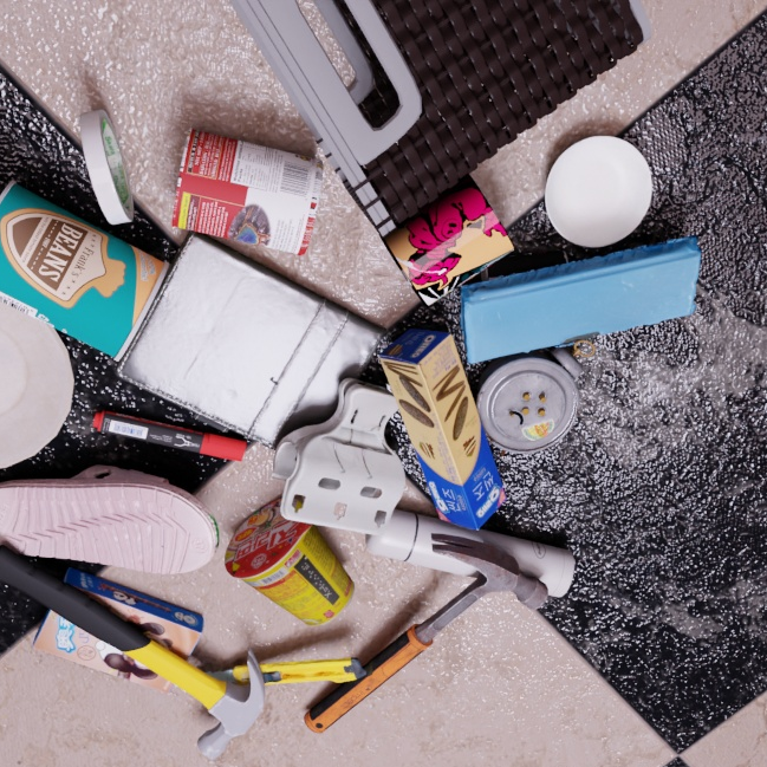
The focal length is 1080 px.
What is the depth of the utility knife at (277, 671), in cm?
116.7
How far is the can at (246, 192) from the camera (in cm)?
94.9
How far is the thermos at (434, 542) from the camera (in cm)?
115.0
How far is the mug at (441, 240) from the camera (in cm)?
99.7
